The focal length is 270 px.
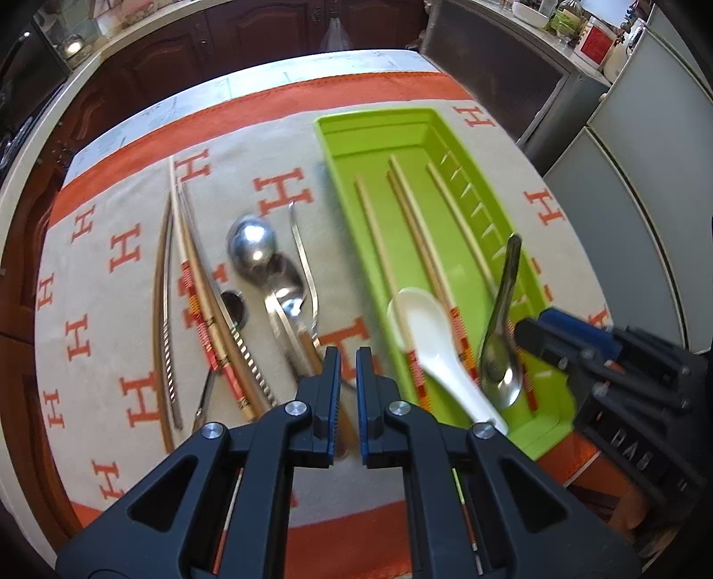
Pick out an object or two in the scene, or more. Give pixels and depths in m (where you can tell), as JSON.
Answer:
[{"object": "cloth", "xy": [103, 276]}, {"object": "desk", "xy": [267, 74], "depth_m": 0.338}]

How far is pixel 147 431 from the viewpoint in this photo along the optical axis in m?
0.166

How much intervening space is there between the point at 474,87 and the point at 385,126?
76.1 centimetres

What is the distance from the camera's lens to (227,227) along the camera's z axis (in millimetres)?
233

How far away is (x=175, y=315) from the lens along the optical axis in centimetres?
20.3

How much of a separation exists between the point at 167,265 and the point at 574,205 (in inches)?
32.54

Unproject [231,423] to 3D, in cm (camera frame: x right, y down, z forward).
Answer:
(-9.0, 11.0, 17.7)

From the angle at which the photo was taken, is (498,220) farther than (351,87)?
No

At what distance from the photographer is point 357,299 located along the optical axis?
0.215 meters

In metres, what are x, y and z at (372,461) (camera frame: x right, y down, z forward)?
(0.007, 0.054, 0.069)

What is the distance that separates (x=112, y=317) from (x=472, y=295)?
0.341 m

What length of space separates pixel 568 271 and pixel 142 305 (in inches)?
17.21

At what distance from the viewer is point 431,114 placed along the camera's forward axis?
0.781 feet

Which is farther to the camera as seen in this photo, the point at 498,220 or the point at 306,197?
the point at 306,197

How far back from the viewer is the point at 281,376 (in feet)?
0.632

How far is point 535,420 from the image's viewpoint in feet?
0.574

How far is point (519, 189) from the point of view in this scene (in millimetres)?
265

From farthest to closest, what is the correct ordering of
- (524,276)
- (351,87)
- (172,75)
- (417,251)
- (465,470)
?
(172,75)
(351,87)
(417,251)
(524,276)
(465,470)
